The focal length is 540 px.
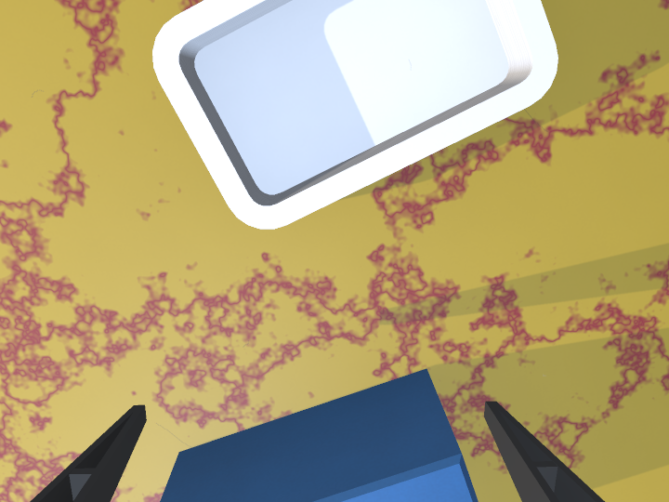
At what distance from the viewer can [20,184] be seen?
6.11 inches

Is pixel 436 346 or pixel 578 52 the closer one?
pixel 578 52

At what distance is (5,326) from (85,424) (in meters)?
0.041

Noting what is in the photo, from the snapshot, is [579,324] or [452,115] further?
[579,324]

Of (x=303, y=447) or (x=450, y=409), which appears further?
(x=450, y=409)

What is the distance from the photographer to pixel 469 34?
0.477 ft

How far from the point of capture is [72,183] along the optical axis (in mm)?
156

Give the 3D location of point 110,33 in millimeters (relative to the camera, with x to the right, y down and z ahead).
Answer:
(-61, -59, 145)

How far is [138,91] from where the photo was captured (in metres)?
0.149

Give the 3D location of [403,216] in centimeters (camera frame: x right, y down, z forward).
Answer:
(2.1, -1.0, 16.2)

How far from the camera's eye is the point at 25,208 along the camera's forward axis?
157mm

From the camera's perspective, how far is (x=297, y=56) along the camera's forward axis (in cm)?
14.5

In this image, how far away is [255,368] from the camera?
0.174m

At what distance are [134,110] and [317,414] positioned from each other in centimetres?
10.7

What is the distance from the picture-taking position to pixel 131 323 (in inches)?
6.62

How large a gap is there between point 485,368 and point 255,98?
112 millimetres

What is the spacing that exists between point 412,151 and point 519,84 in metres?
0.031

